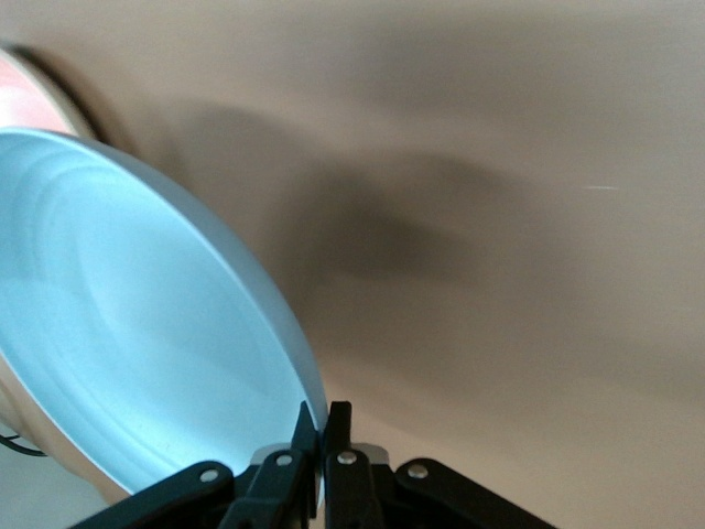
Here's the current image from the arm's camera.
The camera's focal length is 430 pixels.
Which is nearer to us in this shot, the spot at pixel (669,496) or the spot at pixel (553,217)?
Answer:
The spot at pixel (553,217)
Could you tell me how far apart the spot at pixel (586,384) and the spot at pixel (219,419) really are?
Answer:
~20.0cm
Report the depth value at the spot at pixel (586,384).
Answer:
~23.4cm
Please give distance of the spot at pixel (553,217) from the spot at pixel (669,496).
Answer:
~18.1cm
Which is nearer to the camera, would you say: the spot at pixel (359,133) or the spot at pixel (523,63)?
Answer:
The spot at pixel (523,63)
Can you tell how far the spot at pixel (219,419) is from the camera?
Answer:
~22.4cm
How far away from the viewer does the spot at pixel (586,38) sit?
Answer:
~16.7cm
